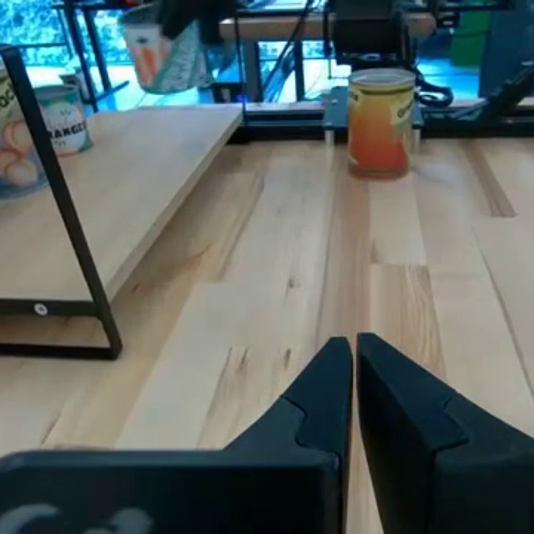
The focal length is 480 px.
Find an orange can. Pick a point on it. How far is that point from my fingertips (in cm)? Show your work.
Where the fingertips would meet: pixel (350, 355), depth ≈ 11.0 cm
Orange can: pixel (378, 86), depth ≈ 45.6 cm
Forward = object depth − fingertip depth = 45.6 − 11.0 = 34.6 cm
Right of the fingertips ≈ 5.9 cm
Down from the fingertips ≈ -19.5 cm
Total distance = √(forward² + right² + down²) = √(34.6² + 5.9² + (-19.5)²) = 40.2 cm
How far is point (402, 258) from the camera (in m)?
0.382
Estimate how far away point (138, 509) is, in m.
0.036
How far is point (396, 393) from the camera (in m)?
0.075
